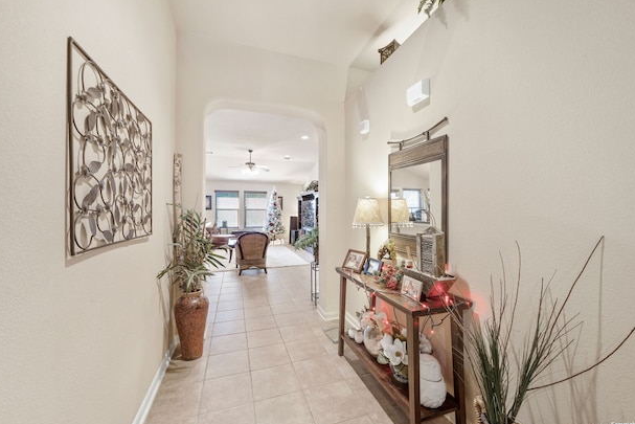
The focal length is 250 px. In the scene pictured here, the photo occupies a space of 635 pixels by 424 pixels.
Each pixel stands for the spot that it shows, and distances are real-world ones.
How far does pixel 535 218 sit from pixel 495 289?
452 millimetres

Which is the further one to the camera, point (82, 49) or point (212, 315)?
point (212, 315)

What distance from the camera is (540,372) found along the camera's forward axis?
1.17 meters

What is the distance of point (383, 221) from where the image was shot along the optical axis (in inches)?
98.2

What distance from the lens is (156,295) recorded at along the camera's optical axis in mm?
2047

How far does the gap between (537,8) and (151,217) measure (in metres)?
2.56

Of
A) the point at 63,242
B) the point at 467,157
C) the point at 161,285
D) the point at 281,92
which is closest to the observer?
the point at 63,242

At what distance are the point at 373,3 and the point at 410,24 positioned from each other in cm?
45

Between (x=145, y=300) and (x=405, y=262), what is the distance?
6.48 ft

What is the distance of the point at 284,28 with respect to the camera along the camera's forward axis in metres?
2.60

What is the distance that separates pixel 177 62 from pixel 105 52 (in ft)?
5.46

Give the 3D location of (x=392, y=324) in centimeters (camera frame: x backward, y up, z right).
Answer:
(-203, -89, 61)

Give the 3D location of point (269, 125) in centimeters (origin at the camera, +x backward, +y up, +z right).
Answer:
(-486, 166, -91)

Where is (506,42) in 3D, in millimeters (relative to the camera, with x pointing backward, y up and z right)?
(-1346, 910, 1019)

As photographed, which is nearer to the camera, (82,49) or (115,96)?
(82,49)

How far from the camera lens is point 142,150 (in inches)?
66.9

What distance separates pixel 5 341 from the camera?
713 mm

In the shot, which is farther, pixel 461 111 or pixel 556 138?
pixel 461 111

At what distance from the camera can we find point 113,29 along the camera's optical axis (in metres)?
1.33

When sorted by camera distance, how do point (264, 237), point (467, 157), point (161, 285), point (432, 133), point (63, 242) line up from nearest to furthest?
1. point (63, 242)
2. point (467, 157)
3. point (432, 133)
4. point (161, 285)
5. point (264, 237)

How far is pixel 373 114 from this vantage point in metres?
2.64

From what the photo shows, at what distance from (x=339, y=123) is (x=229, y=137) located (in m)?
3.32

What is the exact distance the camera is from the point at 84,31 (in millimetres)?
1087
